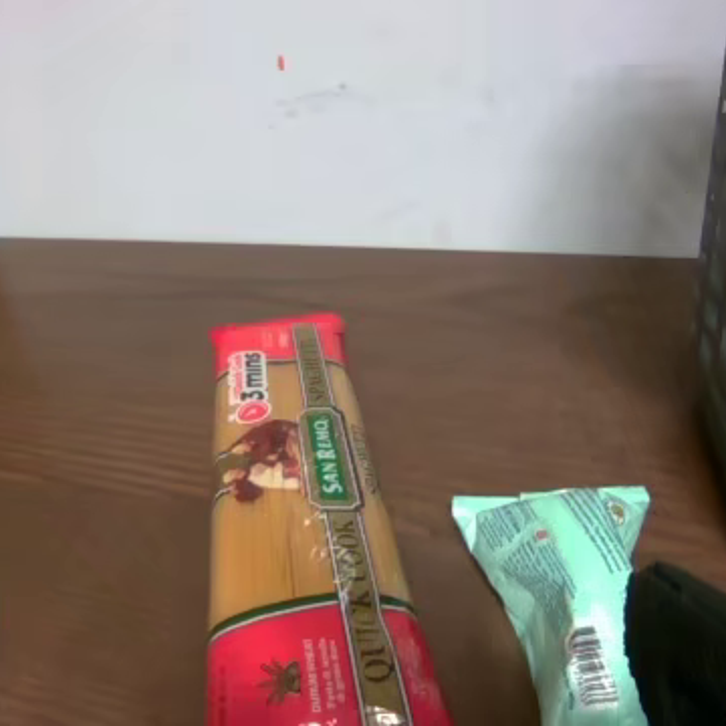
Q1. Report the distance the green packet at (549, 537) lies ahead of the fingertips along the gripper's heading.
A1. about 13.3 cm

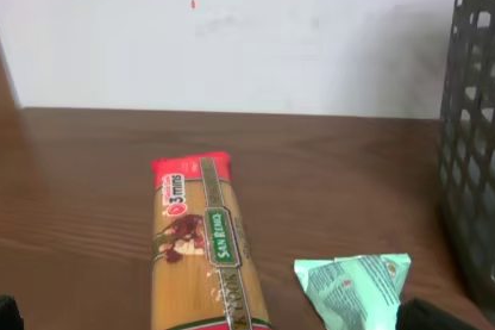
Q2. Report the distance the green packet at (351, 284) lies ahead of the fingertips along the gripper's heading.
A2. about 13.3 cm

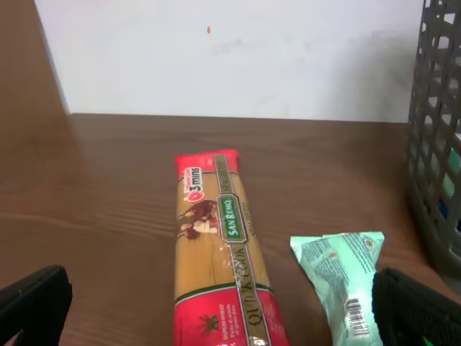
Q3. Report the distance the green packet at (336, 256) lies ahead of the fingertips along the gripper's heading.
A3. about 13.3 cm

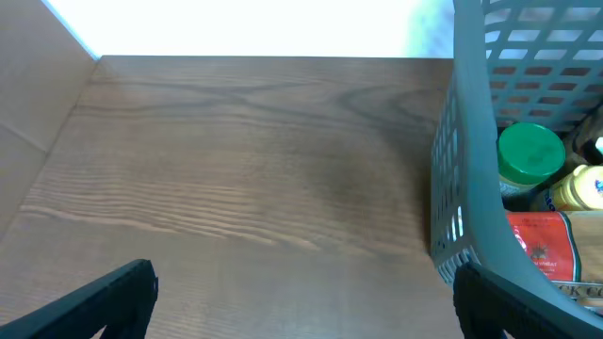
Q4. Report the distance the container at (575, 194) lies ahead of the fingertips along the gripper's heading.
A4. about 18.7 cm

